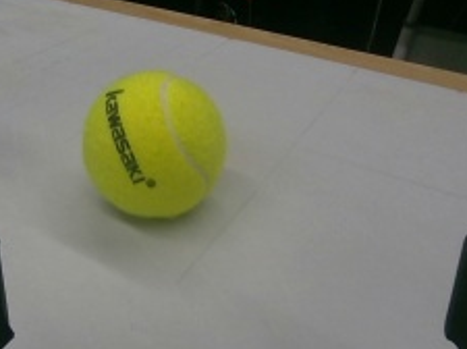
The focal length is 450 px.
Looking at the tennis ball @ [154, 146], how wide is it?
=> 5.9 cm
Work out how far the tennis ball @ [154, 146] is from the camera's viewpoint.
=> 17.7 cm
